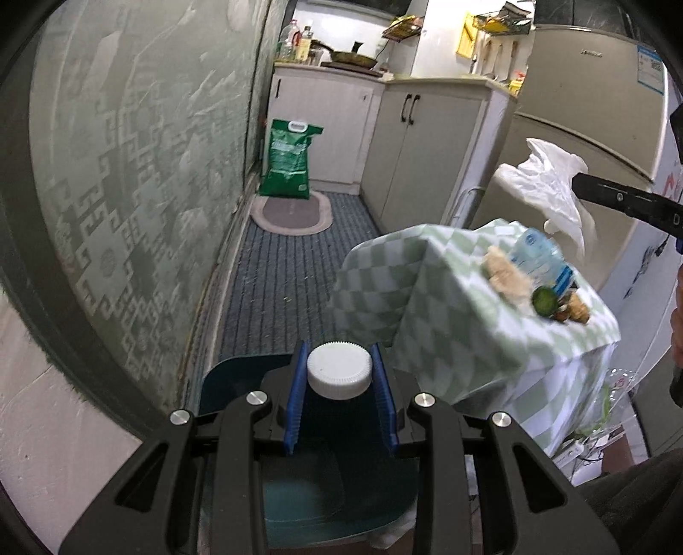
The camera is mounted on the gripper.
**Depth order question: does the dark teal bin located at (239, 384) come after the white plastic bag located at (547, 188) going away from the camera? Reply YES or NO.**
YES

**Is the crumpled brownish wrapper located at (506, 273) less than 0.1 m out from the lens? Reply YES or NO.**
NO

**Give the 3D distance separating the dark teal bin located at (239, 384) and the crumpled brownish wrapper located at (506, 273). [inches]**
13 in

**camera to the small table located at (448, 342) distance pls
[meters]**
0.21 m

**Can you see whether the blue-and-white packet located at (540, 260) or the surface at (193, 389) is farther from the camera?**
the surface at (193, 389)

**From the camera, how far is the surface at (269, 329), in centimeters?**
68 cm

